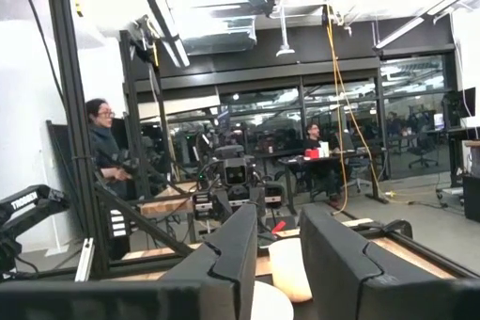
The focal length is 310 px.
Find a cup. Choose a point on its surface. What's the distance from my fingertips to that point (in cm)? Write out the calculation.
Where the fingertips would meet: pixel (283, 221), depth ~ 10.9 cm
Cup: pixel (289, 278), depth ~ 51.4 cm
Forward = object depth - fingertip depth = 51.4 - 10.9 = 40.5 cm
Right of the fingertips ~ 5.0 cm
Down from the fingertips ~ 16.4 cm
Total distance = sqrt(forward**2 + right**2 + down**2) = sqrt(40.5**2 + 5.0**2 + 16.4**2) = 44.0 cm
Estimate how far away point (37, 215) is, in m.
0.787
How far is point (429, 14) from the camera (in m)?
4.529
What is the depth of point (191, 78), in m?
4.493
